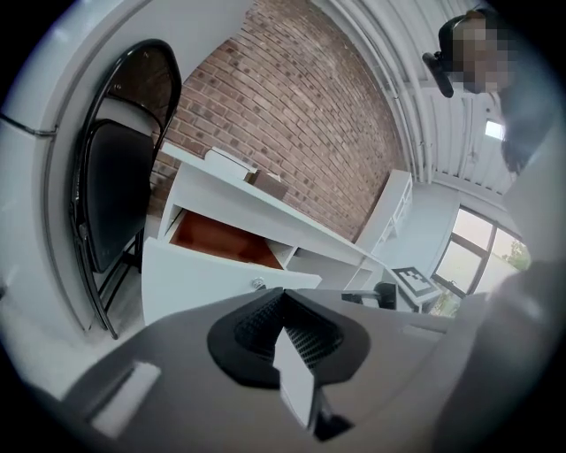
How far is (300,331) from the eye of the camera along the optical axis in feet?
0.274
